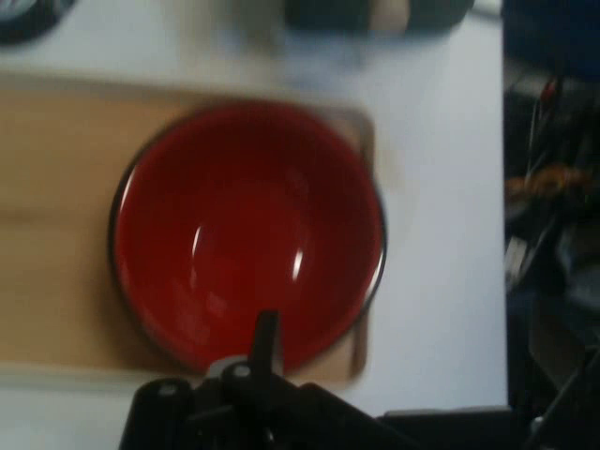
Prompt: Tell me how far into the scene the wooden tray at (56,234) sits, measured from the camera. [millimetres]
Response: 368 mm

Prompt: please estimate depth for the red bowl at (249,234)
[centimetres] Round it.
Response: 37 cm

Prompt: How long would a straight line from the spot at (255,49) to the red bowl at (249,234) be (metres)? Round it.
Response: 0.15 m

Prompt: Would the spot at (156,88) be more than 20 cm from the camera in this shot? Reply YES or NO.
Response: YES

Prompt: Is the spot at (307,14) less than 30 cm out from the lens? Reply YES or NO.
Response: NO

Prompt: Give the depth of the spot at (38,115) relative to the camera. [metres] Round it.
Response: 0.39 m

